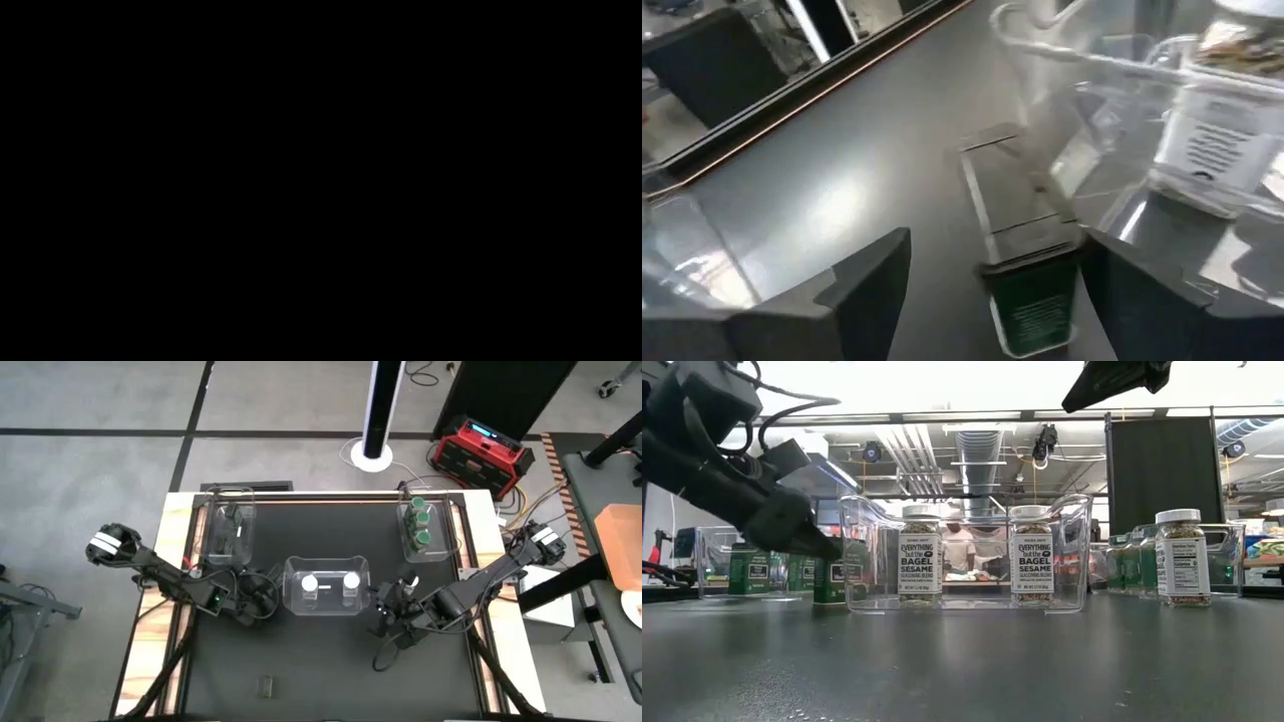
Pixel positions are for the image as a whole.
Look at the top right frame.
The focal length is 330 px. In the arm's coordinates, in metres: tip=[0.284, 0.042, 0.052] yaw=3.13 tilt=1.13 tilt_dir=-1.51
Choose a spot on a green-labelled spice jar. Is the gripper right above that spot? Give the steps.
Green-labelled spice jar: at (1032, 297)
Spot straight below the gripper: (995, 239)
Error right in the image ≈ 0.009 m
Error up in the image ≈ -0.019 m
Image right, in the arm's axes = (cos(yaw), sin(yaw)) = (cos(3.13), sin(3.13)) = (-1.000, 0.012)
Image up, in the arm's axes = (-sin(yaw), cos(yaw)) = (-0.012, -1.000)
Move = error right × image right + error up × image up = 0.009 × (-1.000, 0.012) + (-0.019) × (-0.012, -1.000) = (-0.009, 0.019) m
Target = tip + move = (0.284, 0.042) + (-0.009, 0.019) = (0.275, 0.061) m
Length of the move = √((-0.009)² + 0.019²) = 0.021 m
Lined up (within 0.02 m)? 0.021 ≥ 0.02, so no
